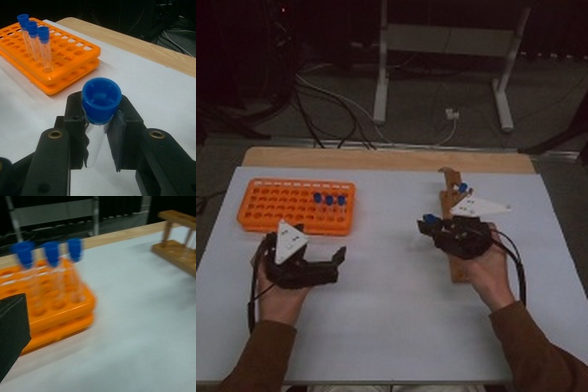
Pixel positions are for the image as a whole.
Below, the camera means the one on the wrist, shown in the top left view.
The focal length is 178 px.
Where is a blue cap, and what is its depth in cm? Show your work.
Location: (101, 98)
Endpoints: (102, 78), (102, 124)
Apparent size = 124 - 78 = 46 px
Physical size ~ 2.3 cm
Distance from the camera = focal length * physical size / apparent size = 178 * 2.3 / 46 = 8.9 cm
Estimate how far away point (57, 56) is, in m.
0.308
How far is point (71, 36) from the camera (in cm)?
35.6
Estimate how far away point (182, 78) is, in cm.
31.1
